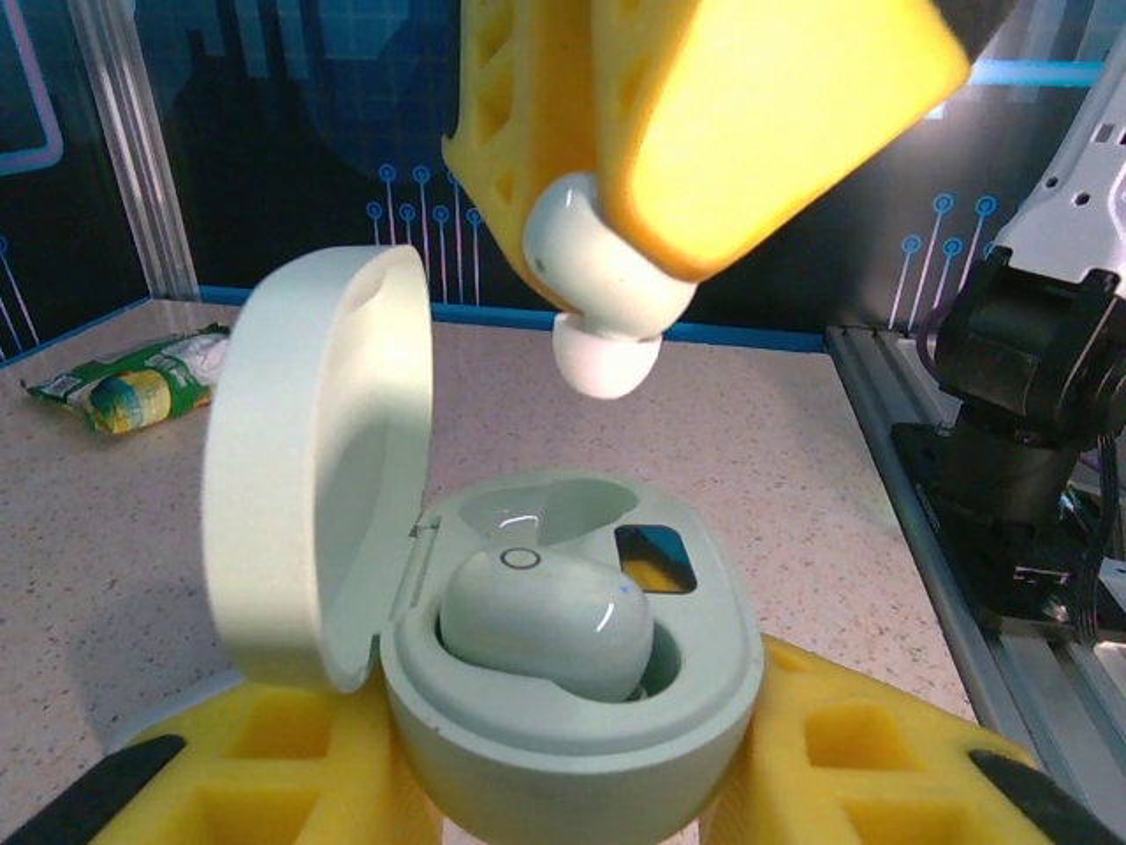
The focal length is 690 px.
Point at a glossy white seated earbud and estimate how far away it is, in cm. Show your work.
Pixel: (560, 617)
Edges: (446, 586), (651, 648)
Size in the image = sqrt((651 - 446)^2 + (648 - 586)^2) = 214 px
True size ≈ 2.1 cm
Depth = focal length * true size / size in the image = 690 * 2.1 / 214 = 6.8 cm
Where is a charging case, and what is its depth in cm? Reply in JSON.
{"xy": [314, 347], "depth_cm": 5.0}
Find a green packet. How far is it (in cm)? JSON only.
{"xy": [138, 388], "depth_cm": 48.8}
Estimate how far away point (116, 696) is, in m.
0.292
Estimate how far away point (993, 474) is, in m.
0.373
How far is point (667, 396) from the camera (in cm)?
55.1
